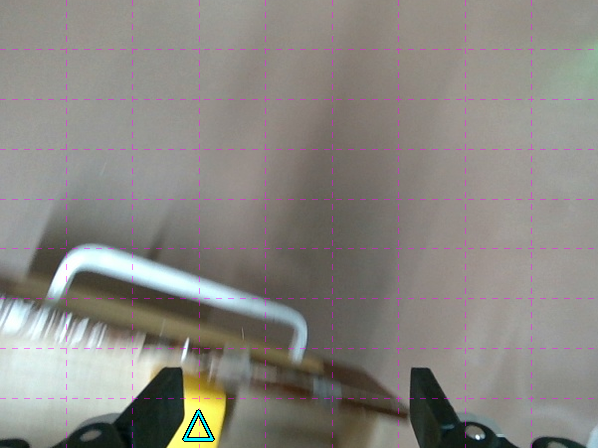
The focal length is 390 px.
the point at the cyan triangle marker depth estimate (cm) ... 27.6
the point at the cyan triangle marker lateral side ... left
